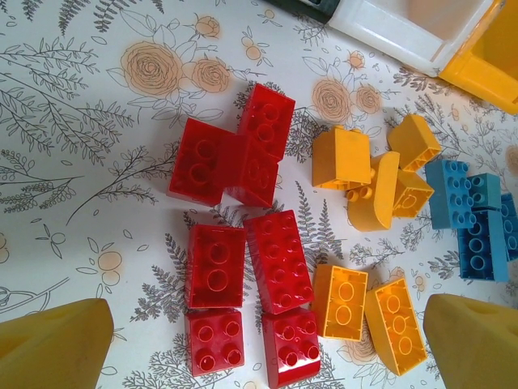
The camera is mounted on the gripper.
Q: In the wrist camera image, does the longer red lego at (x=285, y=288) need to be moved right or left to be at the white container at (x=422, y=32)?
A: right
Q: Right or left — which way should the gripper go to line up with the orange lego at (x=341, y=288)?
A: right
Q: Relative to the white container at (x=422, y=32), is the orange lego at (x=341, y=288) up or down in the image?
A: down
Q: Toward the longer red lego at (x=285, y=288), does the white container at (x=422, y=32) need to move up or down in the image?
A: down
Q: Advancing 6 inches: do the gripper fingertips pass the longer red lego at (x=285, y=288)? (Y/N)
A: Y
